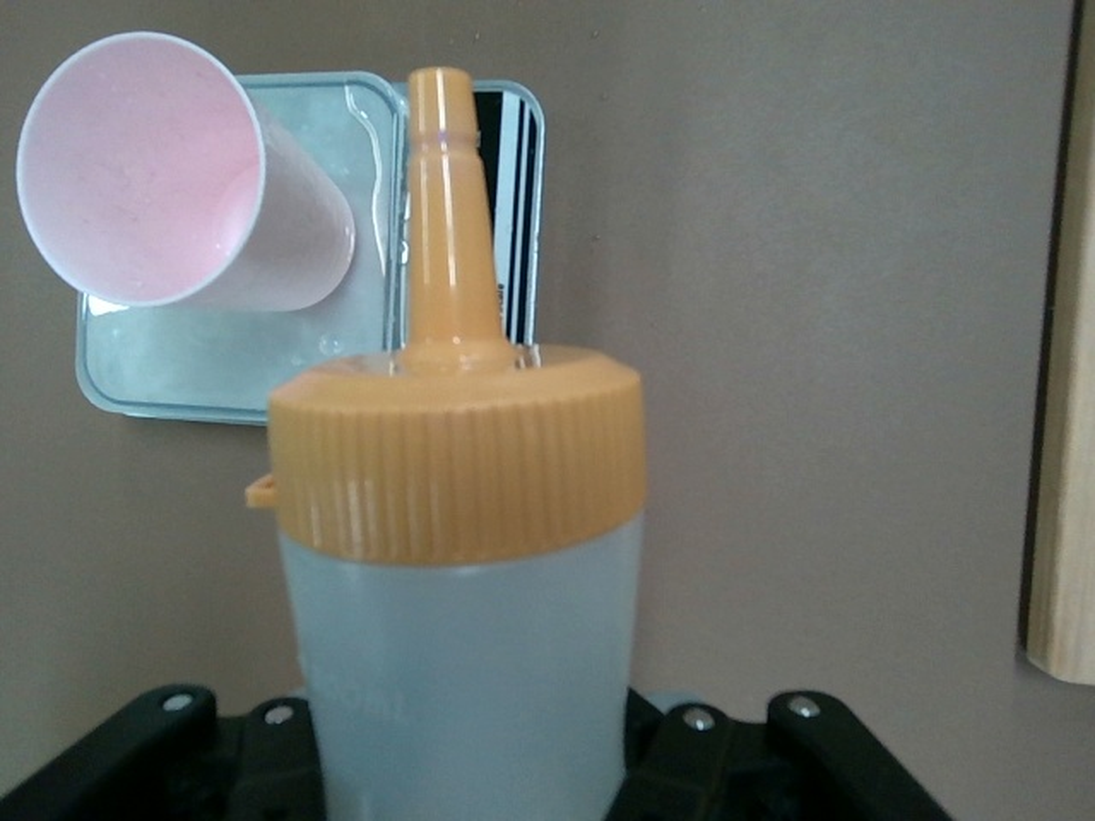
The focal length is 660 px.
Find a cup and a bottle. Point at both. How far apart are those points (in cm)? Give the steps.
Cup: at (168, 195), depth ≈ 23.2 cm
Bottle: at (454, 486), depth ≈ 6.8 cm
Gap in the image plane ≈ 15.1 cm
Depth gap = 23.2 − 6.8 = 16.4 cm
Distance = √(gap in the image plane² + depth gap²) = √(15.1² + 16.4²) = 22.3 cm
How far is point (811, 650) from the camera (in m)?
0.272
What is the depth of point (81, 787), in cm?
8.2
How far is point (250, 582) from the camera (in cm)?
31.4
